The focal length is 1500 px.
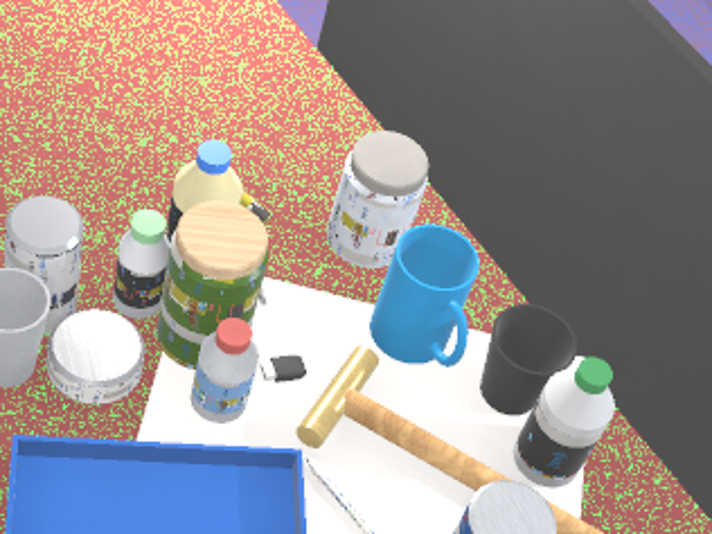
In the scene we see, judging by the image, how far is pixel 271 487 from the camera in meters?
1.298

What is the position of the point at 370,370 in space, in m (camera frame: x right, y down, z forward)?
(0.013, 0.096, 1.379)

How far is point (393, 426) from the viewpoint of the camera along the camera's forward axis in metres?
1.339

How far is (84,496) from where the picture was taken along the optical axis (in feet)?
4.117

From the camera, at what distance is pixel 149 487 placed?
1.273 meters

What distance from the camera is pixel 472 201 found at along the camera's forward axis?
1.953m

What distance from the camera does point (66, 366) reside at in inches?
51.11

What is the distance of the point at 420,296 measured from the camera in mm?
1343

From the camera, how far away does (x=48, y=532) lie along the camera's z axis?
1.227 metres

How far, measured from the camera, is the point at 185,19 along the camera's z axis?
1658 millimetres
